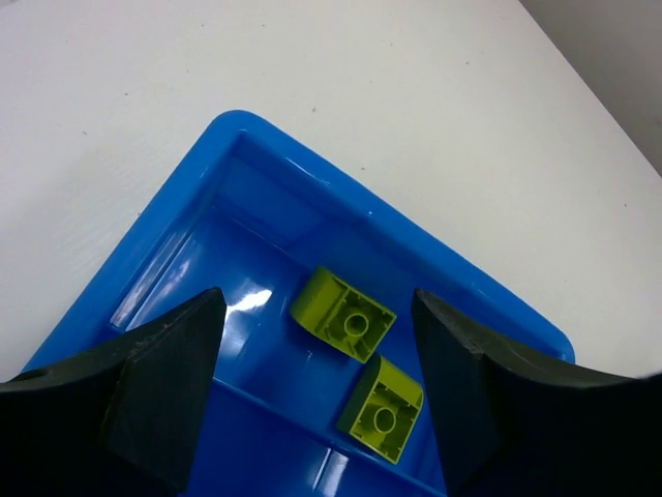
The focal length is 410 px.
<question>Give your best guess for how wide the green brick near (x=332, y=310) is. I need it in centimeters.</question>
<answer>~3.1 centimeters</answer>
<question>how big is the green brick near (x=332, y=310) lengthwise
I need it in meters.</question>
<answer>~0.049 meters</answer>
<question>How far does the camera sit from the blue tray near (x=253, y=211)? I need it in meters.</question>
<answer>~0.204 meters</answer>
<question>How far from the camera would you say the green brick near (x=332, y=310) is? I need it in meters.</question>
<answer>~0.211 meters</answer>
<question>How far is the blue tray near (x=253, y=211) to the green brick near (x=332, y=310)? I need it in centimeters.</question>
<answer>~6.4 centimeters</answer>
